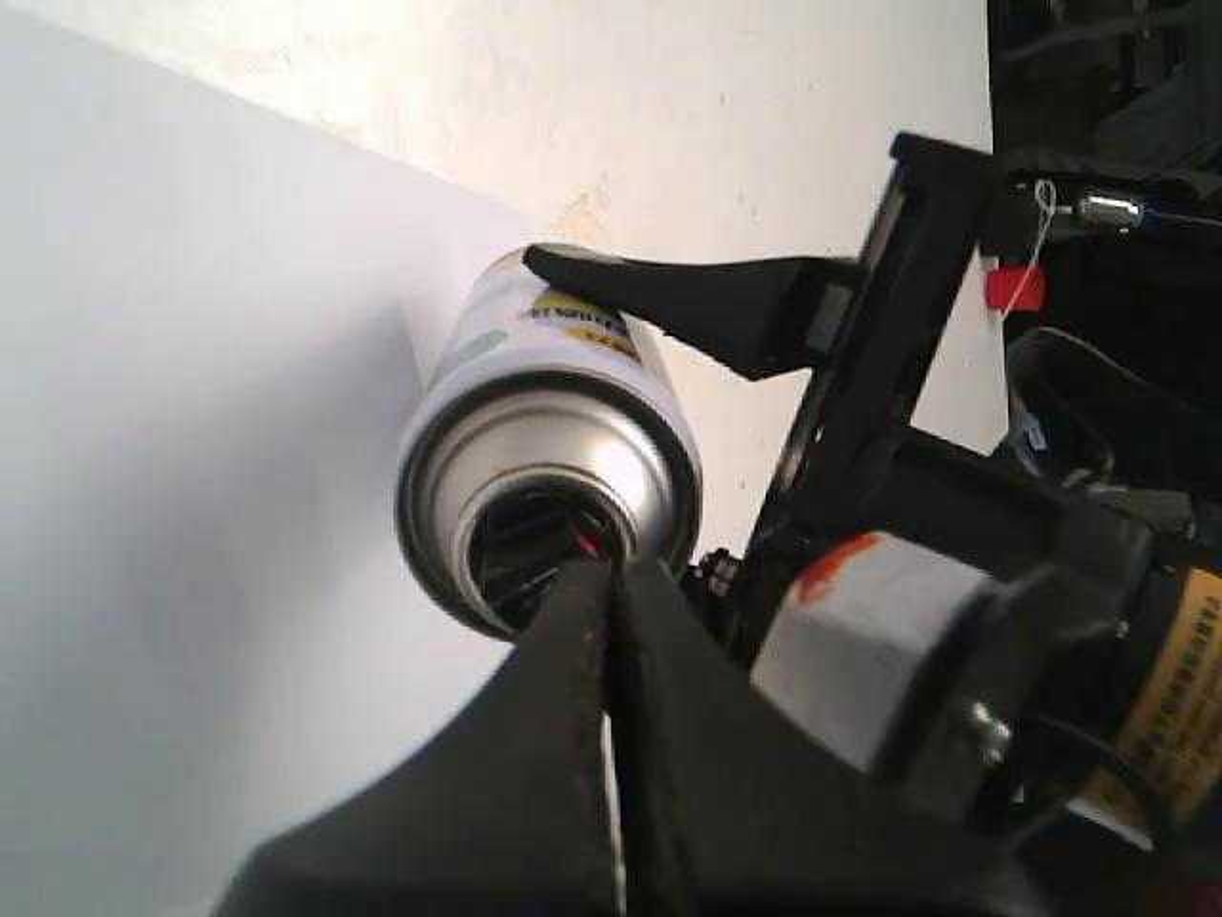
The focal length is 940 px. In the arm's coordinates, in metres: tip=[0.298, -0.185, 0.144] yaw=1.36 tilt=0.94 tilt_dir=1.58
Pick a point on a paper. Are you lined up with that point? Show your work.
Paper: pixel (231, 281)
Going straight down, the gripper lands at: (36, 476)
Error right in the picture ≈ 0.051 m
Error up in the picture ≈ 0.043 m
Picture right, in the arm's axes = (cos(yaw), sin(yaw)) = (cos(1.36), sin(1.36)) = (0.209, 0.978)
Picture up, in the arm's axes = (-sin(yaw), cos(yaw)) = (-0.978, 0.209)
Move = error right × picture right + error up × picture up = 0.051 × (0.209, 0.978) + 0.043 × (-0.978, 0.209) = (-0.031, 0.059) m
New position = tip + move = (0.298, -0.185) + (-0.031, 0.059) = (0.267, -0.126) m
Length of the move = √((-0.031)² + 0.059²) = 0.067 m
Lined up (within 0.02 m)? 0.067 ≥ 0.02, so no
